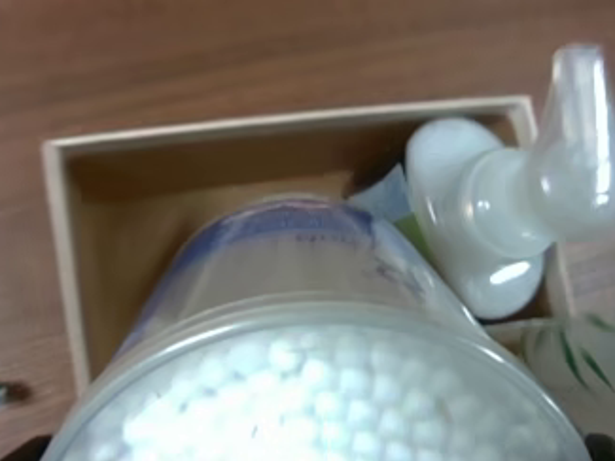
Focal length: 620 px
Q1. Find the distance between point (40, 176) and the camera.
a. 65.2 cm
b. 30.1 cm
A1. b

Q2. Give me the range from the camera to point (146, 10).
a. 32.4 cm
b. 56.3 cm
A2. a

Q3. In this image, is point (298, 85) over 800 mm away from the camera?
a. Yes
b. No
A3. b

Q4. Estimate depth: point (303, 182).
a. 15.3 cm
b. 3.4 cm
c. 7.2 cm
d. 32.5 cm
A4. d

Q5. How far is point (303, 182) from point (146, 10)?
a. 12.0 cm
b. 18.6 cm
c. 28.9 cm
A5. a

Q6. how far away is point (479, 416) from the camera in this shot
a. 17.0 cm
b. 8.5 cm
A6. b

